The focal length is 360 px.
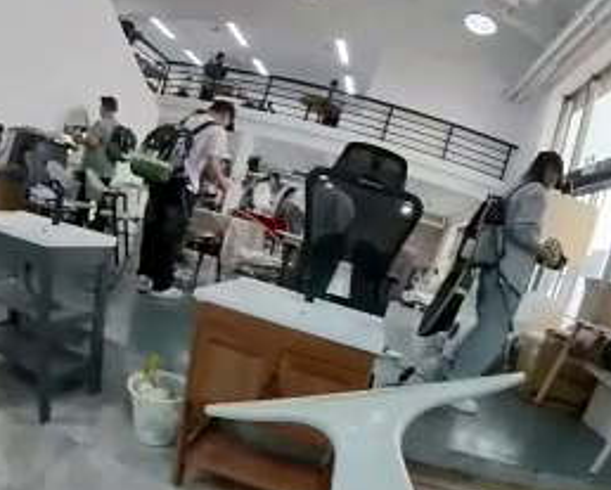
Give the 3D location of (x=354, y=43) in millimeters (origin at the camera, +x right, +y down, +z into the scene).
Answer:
(813, -3872, 6631)

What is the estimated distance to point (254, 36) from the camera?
22.544ft

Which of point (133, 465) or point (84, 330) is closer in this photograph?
point (133, 465)

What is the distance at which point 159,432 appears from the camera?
1.353 m

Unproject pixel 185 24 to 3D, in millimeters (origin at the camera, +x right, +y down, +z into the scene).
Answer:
(-2394, -4357, 6775)

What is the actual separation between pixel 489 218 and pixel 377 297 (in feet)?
2.107

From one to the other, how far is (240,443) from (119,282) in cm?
180.5

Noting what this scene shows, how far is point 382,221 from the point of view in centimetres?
158.9

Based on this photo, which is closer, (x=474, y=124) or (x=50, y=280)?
(x=50, y=280)

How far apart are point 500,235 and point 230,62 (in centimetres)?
750.3

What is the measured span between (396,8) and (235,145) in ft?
12.882

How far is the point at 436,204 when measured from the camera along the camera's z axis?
663.2 cm

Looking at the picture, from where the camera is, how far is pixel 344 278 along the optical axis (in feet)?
5.167

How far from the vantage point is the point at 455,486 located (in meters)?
1.209

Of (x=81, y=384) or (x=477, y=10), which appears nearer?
(x=81, y=384)

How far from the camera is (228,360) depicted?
1.105m

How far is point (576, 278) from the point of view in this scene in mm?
3201
